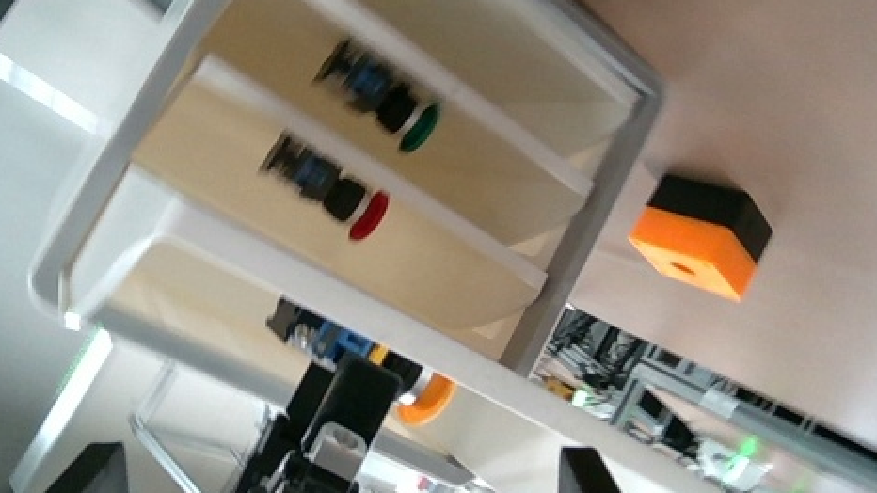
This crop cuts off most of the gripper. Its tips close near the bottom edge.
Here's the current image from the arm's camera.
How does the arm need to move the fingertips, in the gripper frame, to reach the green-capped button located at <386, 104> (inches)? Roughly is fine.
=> 0 right, 4 up and 12 forward
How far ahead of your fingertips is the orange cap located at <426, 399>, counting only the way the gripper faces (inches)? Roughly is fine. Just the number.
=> 6
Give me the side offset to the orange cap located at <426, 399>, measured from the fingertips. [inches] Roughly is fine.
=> 1 right
